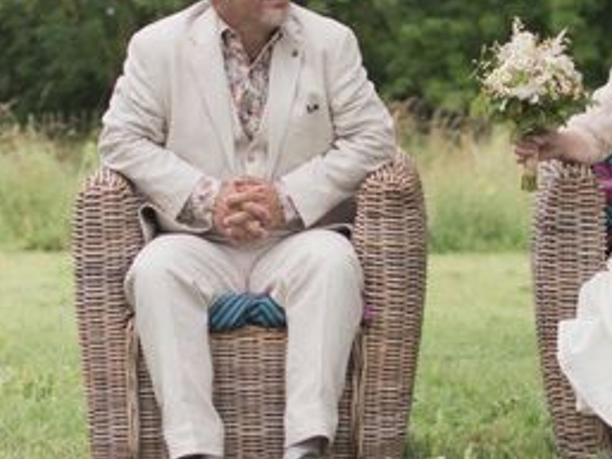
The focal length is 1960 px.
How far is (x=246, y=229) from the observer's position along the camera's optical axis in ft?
16.7

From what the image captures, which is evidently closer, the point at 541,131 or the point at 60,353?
the point at 541,131

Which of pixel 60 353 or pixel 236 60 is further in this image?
pixel 60 353

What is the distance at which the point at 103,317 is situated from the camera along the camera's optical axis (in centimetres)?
507

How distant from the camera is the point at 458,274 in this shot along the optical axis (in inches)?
472

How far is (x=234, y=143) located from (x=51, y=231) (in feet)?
28.7

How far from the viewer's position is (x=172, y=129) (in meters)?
5.31

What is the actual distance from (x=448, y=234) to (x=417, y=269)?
8755mm

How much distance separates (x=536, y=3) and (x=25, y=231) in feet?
50.7

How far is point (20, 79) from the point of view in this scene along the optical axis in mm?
32138

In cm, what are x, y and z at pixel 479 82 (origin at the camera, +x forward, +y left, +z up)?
(517, -46, 39)

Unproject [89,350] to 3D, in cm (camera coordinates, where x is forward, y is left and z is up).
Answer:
(509, 56, -31)

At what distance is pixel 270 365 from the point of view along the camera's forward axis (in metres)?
5.03

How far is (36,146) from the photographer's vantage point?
15.2m

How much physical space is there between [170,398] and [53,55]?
26448 mm

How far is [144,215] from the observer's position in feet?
17.3

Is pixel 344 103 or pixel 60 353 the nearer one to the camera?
pixel 344 103

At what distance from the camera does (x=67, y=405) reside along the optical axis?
6563mm

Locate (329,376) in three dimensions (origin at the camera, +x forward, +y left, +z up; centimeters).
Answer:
(493, -6, -37)

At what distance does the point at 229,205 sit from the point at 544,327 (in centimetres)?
91

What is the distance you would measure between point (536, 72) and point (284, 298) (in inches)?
34.0
